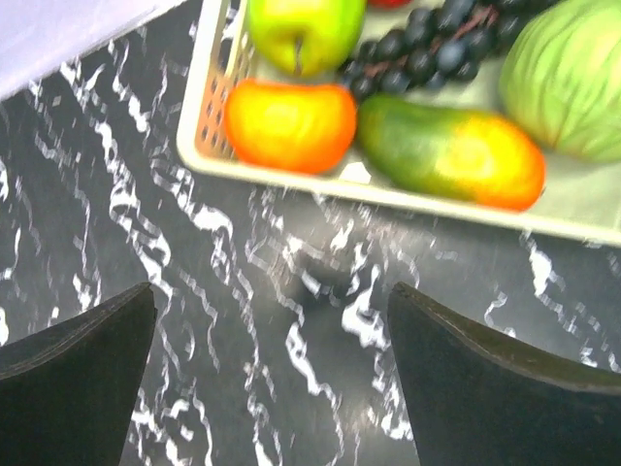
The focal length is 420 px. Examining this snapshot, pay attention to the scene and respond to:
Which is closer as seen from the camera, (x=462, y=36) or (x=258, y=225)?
(x=462, y=36)

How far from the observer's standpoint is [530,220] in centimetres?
22.8

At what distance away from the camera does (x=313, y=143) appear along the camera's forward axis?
0.25 meters

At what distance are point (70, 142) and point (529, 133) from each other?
1.126 feet

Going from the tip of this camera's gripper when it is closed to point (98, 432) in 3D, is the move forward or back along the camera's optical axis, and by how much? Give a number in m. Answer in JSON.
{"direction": "back", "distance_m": 0.050}

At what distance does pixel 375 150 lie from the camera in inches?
10.66

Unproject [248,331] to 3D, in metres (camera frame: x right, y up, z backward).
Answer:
(-0.048, -0.076, -0.319)

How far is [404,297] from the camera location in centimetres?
13.4

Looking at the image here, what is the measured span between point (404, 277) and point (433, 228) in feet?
0.13

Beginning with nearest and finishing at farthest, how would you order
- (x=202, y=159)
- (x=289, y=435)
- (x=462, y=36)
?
1. (x=202, y=159)
2. (x=462, y=36)
3. (x=289, y=435)

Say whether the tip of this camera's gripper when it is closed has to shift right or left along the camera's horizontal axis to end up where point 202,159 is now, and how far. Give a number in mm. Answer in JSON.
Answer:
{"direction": "left", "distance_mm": 49}

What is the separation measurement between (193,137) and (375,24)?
0.16 metres

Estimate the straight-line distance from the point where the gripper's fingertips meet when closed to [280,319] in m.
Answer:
0.17

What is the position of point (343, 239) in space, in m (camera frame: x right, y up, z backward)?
(0.024, -0.005, -0.314)

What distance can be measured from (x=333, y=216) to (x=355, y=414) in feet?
0.48

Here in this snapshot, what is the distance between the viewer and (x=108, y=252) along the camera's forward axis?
13.15 inches

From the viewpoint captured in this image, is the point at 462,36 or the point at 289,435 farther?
the point at 289,435

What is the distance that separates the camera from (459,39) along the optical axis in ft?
0.90

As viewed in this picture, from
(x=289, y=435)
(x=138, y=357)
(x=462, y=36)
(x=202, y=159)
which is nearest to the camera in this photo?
(x=138, y=357)

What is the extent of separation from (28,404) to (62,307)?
0.31m

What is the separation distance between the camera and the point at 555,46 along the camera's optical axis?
0.22m

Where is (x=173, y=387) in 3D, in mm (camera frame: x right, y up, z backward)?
(-109, -123, -324)

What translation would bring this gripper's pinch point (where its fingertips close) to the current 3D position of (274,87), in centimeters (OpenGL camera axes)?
(-0.7, 10.7, -10.2)

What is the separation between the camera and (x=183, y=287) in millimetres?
326

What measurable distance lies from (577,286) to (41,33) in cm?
44.3

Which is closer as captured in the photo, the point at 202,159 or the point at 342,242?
the point at 202,159

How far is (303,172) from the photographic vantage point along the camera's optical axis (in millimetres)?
262
